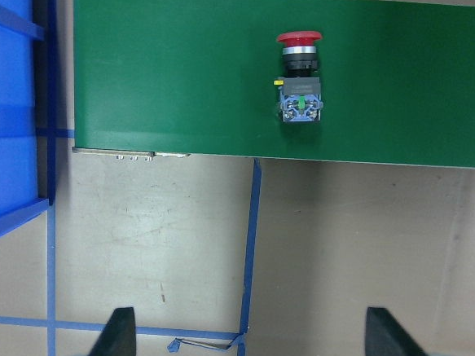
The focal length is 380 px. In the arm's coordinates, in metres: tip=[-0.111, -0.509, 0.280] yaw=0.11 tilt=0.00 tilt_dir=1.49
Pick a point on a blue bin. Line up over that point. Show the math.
Blue bin: at (0, 199)
Spot straight below the gripper: (236, 201)
Offset right in the picture ~ -0.228 m
Offset up in the picture ~ 0.019 m
Picture right, in the arm's axes = (cos(yaw), sin(yaw)) = (cos(0.11), sin(0.11)) = (0.994, 0.110)
Picture up, in the arm's axes = (-sin(yaw), cos(yaw)) = (-0.110, 0.994)
Move = offset right * picture right + offset up * picture up = -0.228 * (0.994, 0.110) + 0.019 * (-0.110, 0.994) = (-0.229, -0.006) m
New position = tip + move = (-0.111, -0.509) + (-0.229, -0.006) = (-0.340, -0.515) m
Distance to move = sqrt((-0.229)**2 + (-0.006)**2) = 0.229 m
Lined up already (within 0.02 m)? 0.229 >= 0.02, so no
